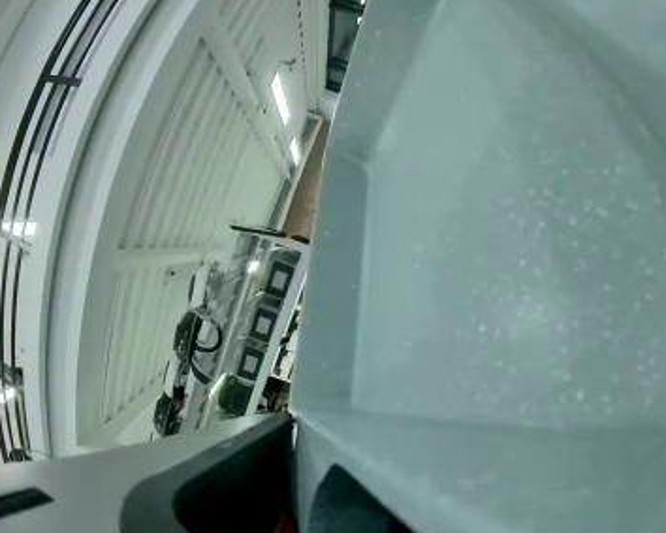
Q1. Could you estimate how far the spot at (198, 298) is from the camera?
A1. about 1.68 m

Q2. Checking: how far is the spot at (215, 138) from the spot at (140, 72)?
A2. about 1.71 m

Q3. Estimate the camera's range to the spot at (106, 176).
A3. about 1.45 m

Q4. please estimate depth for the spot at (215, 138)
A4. about 3.06 m

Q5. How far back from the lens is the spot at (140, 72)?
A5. about 1.39 m

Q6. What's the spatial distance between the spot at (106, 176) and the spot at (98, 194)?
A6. about 0.13 m

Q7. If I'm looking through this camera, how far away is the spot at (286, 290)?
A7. about 1.87 m

